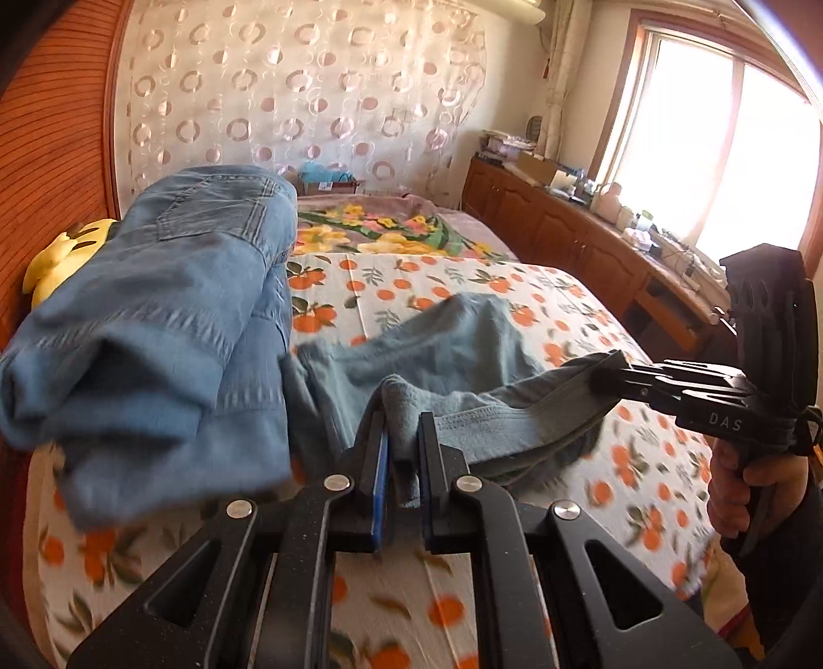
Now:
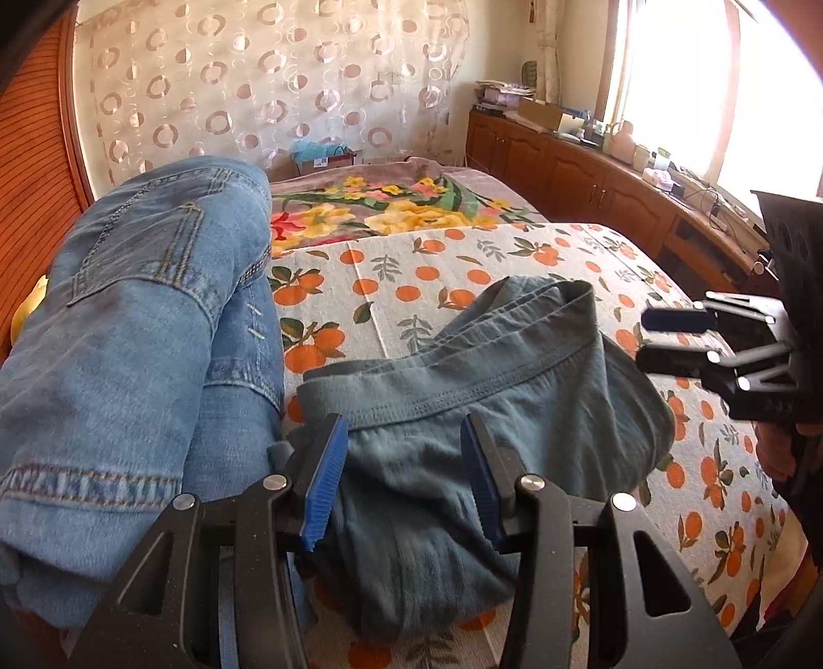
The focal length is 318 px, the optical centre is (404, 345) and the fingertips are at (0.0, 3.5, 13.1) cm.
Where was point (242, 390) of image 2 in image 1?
[270, 322]
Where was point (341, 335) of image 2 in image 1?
[334, 313]
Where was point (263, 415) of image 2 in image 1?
[280, 342]
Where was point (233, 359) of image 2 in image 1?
[267, 304]
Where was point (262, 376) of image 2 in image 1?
[281, 321]
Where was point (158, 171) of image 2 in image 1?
[218, 168]
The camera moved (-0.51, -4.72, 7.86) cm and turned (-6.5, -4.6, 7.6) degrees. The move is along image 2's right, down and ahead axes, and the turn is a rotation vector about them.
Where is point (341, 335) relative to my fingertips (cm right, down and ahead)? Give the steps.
In image 1: (334, 313)
Lens distortion: small
Corrected for the turn = (334, 313) rotated by (6.5, 4.6, -7.6) degrees = (353, 285)
Parallax in y = 285 - 335 = -50 px
Pixels from centre = 285 - 345 = -60 px
Depth = (focal length × move down - pixels from centre × move ahead) / parallax = (318 × (-4.72) - (-60) × 7.86) / (-50) = (-1500.96 - (-471.6)) / (-50) = -1029.36 / (-50) = 20.6 cm
Right of the camera = (x - centre x) × depth / focal length = (341 - 404) × 20.6 / 318 = -4.1 cm
Down from the camera = (y - centre y) × depth / focal length = (335 - 345) × 20.6 / 318 = -0.6 cm
From the fingertips = (right, down, depth) - fingertips = (-4.1, -0.6, 20.6) - (0.0, 3.5, 13.1) = (-4.1, -4.1, 7.5) cm
Would closing now pinch that exact spot? no
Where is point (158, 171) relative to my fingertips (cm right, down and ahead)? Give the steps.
In image 1: (218, 168)
Lens distortion: too large to triangulate
Depth by eye ≈ 15.8 cm
Right of the camera ≈ -18.7 cm
Down from the camera ≈ -13.2 cm
From the fingertips = (right, down, depth) - fingertips = (-18.7, -13.2, 15.8) - (0.0, 3.5, 13.1) = (-18.7, -16.7, 2.7) cm
Would closing now pinch that exact spot? no
